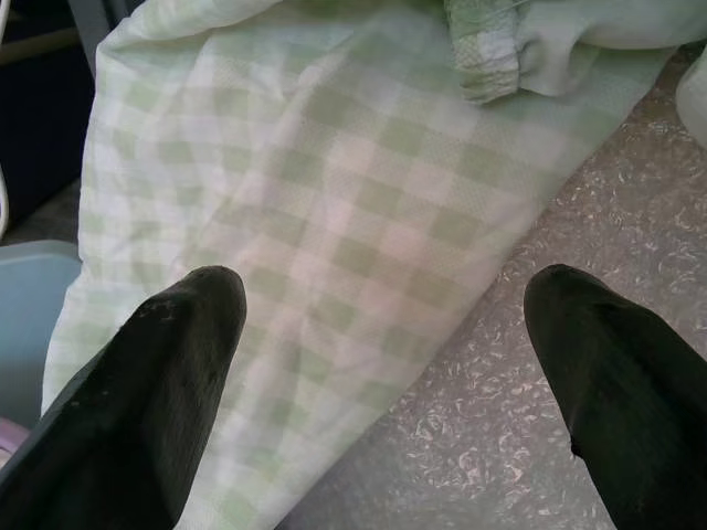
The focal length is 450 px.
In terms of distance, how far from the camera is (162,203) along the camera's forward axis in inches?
8.54

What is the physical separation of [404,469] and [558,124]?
0.179 metres

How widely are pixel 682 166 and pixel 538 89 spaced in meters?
0.053

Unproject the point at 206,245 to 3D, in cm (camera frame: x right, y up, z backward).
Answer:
(-6.7, 0.9, -20.0)

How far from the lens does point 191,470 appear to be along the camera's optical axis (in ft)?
0.241

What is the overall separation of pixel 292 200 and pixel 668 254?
0.459 ft

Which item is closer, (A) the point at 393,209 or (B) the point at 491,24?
(B) the point at 491,24

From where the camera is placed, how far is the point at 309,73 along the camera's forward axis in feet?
0.526

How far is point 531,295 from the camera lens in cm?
10.4

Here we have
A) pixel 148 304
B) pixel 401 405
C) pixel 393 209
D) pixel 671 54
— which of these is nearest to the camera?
pixel 148 304

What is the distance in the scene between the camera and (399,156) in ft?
0.530

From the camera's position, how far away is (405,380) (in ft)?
0.647

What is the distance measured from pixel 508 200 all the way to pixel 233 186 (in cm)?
11.2

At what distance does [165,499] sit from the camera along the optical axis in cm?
6.4

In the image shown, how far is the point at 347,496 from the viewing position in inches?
9.97

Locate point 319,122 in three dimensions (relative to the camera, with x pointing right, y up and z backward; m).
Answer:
(-0.013, 0.054, -0.167)

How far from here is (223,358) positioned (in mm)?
91

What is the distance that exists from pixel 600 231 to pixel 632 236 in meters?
0.011

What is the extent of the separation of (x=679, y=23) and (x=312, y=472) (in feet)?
0.754

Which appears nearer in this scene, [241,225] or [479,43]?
[479,43]

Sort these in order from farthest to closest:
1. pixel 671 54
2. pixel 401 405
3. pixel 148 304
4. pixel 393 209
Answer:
pixel 401 405
pixel 393 209
pixel 671 54
pixel 148 304

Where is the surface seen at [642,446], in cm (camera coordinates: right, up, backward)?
(4.2, -2.6, -6.4)

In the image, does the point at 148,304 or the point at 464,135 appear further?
the point at 464,135
